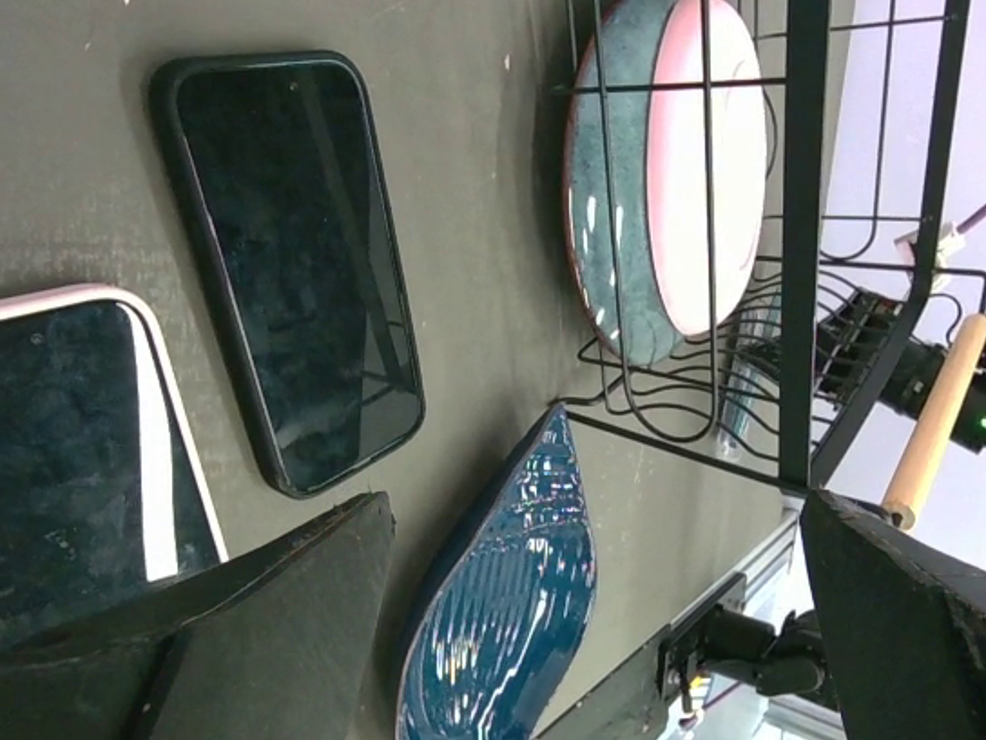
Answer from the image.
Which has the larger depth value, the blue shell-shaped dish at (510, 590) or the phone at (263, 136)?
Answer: Looks like the blue shell-shaped dish.
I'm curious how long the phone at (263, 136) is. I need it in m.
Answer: Best guess, 0.149 meters.
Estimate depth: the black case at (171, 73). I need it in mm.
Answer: 199 millimeters or so.
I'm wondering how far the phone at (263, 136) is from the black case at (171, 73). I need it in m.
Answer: Around 0.030 meters.
